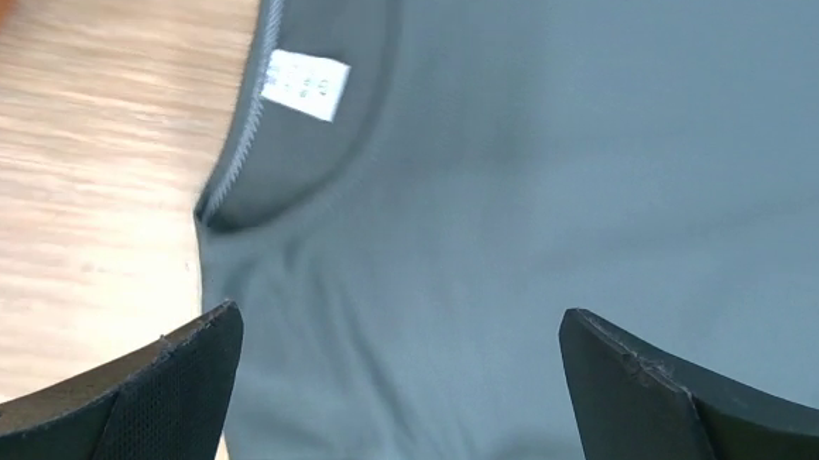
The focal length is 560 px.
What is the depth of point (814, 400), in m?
0.29
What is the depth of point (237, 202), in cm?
25.2
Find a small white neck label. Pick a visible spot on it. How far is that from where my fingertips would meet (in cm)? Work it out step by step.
Where the fingertips would meet: at (405, 320), depth ≈ 14.9 cm
Small white neck label: at (307, 85), depth ≈ 24.2 cm
Ahead = object depth - fingertip depth = 24.2 - 14.9 = 9.3 cm
Right of the fingertips ≈ -4.5 cm
Down from the fingertips ≈ -9.2 cm
Total distance = √(ahead² + right² + down²) = √(9.3² + (-4.5)² + (-9.2)²) = 13.8 cm
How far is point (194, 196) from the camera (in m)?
0.25
